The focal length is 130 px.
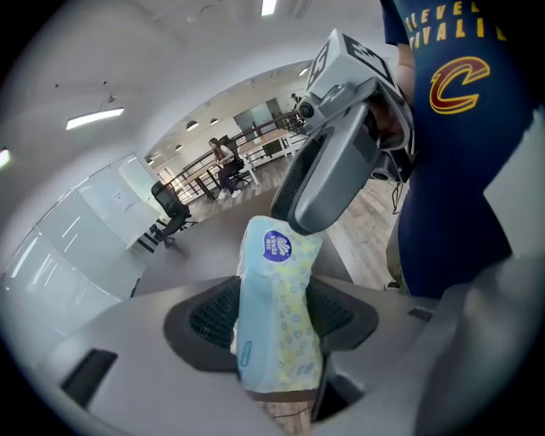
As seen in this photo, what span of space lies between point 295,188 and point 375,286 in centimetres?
107.2

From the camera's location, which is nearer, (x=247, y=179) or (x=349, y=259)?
(x=349, y=259)

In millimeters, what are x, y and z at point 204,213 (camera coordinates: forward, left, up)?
(2694, 1508, 48)

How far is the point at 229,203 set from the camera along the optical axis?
8.094 feet

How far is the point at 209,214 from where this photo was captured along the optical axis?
2.542m

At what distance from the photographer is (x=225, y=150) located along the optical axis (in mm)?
2283

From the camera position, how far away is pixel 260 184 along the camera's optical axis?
2531 mm

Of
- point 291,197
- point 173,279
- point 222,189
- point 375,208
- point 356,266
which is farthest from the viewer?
point 222,189

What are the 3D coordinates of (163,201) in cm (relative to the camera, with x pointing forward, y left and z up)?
(183.6, 189.4, 24.5)

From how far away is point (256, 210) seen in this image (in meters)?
0.614

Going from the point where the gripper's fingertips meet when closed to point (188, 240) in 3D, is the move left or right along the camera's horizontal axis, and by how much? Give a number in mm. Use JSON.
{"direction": "left", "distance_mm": 513}

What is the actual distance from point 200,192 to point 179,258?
375.3 centimetres

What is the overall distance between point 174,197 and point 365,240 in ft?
8.939

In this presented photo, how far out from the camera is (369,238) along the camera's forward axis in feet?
3.171

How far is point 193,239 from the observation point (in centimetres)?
67.1

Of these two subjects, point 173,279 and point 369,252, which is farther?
point 369,252

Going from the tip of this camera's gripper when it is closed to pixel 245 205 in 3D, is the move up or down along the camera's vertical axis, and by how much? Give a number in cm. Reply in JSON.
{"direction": "up", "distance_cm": 10.8}

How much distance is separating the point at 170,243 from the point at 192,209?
295.6 centimetres

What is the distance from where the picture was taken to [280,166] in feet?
9.158

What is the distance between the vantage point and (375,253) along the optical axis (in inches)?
34.12

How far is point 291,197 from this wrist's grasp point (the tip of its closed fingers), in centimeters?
7.8

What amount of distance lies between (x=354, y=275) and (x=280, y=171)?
89.93 inches

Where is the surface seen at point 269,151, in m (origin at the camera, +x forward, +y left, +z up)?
(3.591, 0.069, 1.924)

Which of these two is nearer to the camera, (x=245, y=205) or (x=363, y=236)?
(x=245, y=205)

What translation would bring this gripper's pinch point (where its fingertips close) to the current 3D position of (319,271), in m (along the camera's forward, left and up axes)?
(0.186, -0.112, -0.087)

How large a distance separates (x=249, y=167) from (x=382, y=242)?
2309 millimetres

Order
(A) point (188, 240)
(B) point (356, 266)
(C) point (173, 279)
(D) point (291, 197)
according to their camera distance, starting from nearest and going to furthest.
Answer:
(D) point (291, 197) < (C) point (173, 279) < (A) point (188, 240) < (B) point (356, 266)
